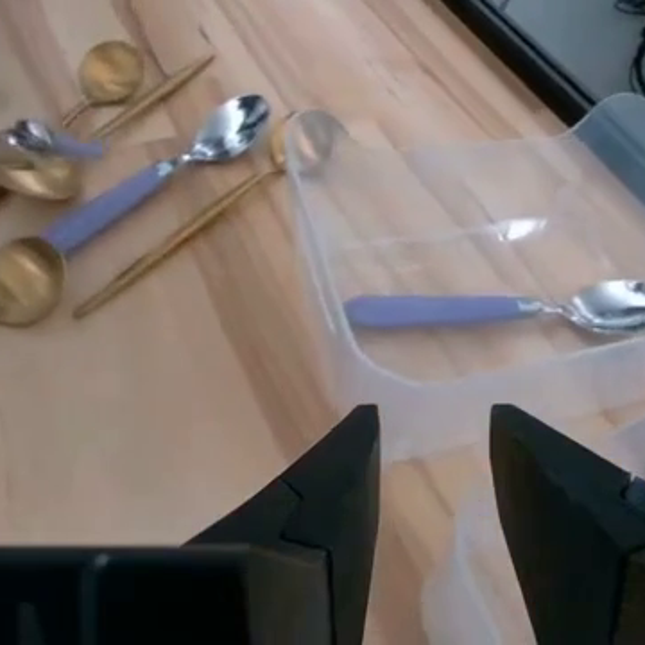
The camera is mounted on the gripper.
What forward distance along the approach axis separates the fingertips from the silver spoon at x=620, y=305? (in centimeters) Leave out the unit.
17.8

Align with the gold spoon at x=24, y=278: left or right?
left

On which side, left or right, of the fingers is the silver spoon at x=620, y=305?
right

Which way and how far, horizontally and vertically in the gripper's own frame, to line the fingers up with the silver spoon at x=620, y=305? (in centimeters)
10.4 right; 3.6 down

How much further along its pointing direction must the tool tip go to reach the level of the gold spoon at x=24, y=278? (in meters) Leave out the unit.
0.141

